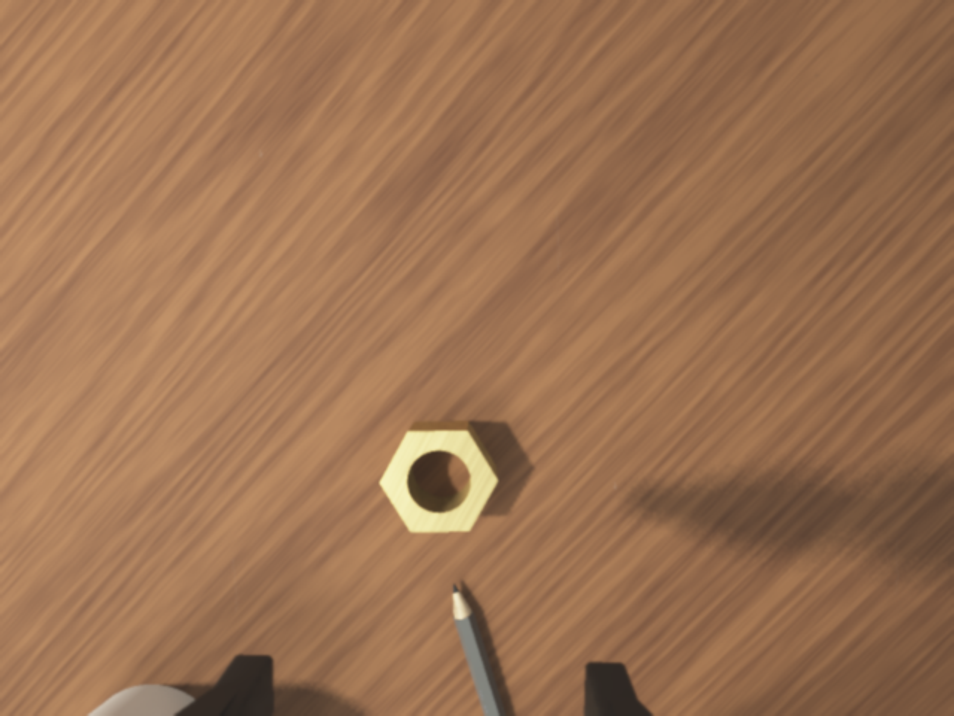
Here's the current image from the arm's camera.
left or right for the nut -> Left.
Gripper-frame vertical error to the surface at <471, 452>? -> Up: 0.7 inches.
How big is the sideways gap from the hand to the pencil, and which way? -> Right: 0.3 inches.
